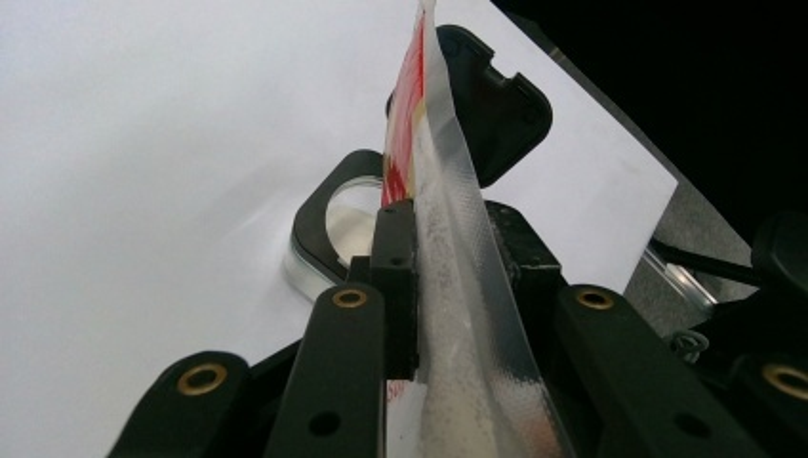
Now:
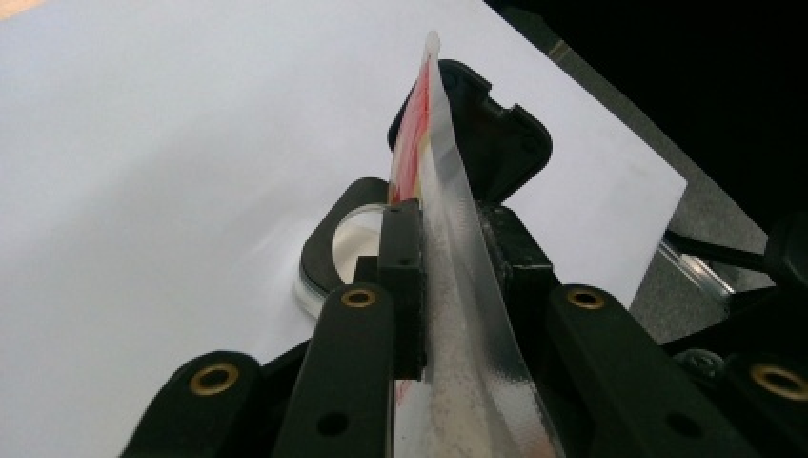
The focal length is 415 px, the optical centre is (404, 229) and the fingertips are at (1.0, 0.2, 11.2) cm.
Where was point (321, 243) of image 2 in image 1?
[314, 210]
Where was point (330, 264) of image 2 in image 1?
[324, 233]
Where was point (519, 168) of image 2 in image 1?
[518, 141]
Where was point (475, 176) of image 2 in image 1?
[475, 149]
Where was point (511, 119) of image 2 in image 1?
[512, 88]
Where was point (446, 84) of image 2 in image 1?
[446, 50]
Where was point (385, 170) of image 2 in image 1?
[380, 141]
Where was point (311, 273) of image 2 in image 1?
[303, 241]
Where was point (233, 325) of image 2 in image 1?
[222, 301]
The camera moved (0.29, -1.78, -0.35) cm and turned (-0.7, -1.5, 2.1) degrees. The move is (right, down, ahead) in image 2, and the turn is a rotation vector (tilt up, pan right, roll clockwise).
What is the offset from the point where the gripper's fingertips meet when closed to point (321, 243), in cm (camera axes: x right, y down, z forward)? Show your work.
Match in image 1: (314, 210)
Lens distortion: small
With the camera's turn undone = (314, 210) rotated by (0.7, 1.5, -2.1) degrees = (325, 208)
Disparity in y = 208 - 243 = -35 px
Pixels from centre = 208 - 229 = -21 px
Depth = (focal length × move down - pixels from centre × move ahead) / disparity = (415 × (-1.78) - (-21) × (-0.35)) / (-35) = (-738.7 - 7.35) / (-35) = -746.05 / (-35) = 21.3 cm
Right of the camera = (x - centre x) × depth / focal length = (321 - 404) × 21.3 / 415 = -4.3 cm
Down from the camera = (y - centre y) × depth / focal length = (243 - 229) × 21.3 / 415 = 0.7 cm
Offset = (right, down, depth) - fingertips = (-4.3, 0.7, 21.3) - (1.0, 0.2, 11.2) = (-5.3, 0.5, 10.1) cm
Between the fingers? no
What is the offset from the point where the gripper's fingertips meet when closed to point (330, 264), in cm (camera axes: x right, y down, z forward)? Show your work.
Match in image 1: (324, 233)
Lens distortion: small
With the camera's turn undone = (324, 233) rotated by (0.7, 1.5, -2.1) degrees = (335, 231)
Disparity in y = 231 - 264 = -33 px
Pixels from centre = 231 - 229 = 2 px
Depth = (focal length × move down - pixels from centre × move ahead) / disparity = (415 × (-1.78) - 2 × (-0.35)) / (-33) = (-738.7 - (-0.7)) / (-33) = -738 / (-33) = 22.4 cm
Right of the camera = (x - centre x) × depth / focal length = (330 - 404) × 22.4 / 415 = -4.0 cm
Down from the camera = (y - centre y) × depth / focal length = (264 - 229) × 22.4 / 415 = 1.9 cm
Offset = (right, down, depth) - fingertips = (-4.0, 1.9, 22.4) - (1.0, 0.2, 11.2) = (-5.0, 1.7, 11.2) cm
Between the fingers? no
